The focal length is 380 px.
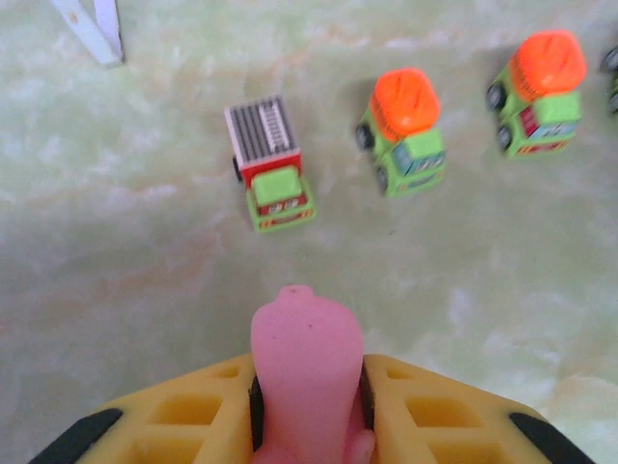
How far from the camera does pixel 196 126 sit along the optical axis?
0.648 feet

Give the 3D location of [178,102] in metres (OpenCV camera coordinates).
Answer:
(-0.070, -0.068, 0.201)

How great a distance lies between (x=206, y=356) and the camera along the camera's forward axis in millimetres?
169

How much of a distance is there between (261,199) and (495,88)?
0.439ft

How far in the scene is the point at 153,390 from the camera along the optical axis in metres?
0.07

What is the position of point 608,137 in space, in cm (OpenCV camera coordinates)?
(15.6, -4.9, 19.6)

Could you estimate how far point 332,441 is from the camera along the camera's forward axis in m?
0.07

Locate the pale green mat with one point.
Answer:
(117, 251)

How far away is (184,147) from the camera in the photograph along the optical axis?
0.19m

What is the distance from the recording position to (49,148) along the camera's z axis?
0.638 feet

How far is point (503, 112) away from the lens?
0.19 meters

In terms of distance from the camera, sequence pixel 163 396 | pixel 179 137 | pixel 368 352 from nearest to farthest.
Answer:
pixel 163 396 → pixel 368 352 → pixel 179 137

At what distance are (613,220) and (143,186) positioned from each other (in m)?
0.23

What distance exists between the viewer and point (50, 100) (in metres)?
0.20

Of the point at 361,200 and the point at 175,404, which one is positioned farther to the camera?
the point at 361,200

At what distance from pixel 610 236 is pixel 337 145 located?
140 mm

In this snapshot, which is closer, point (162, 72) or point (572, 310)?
point (572, 310)

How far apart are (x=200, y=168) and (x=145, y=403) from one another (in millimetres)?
143
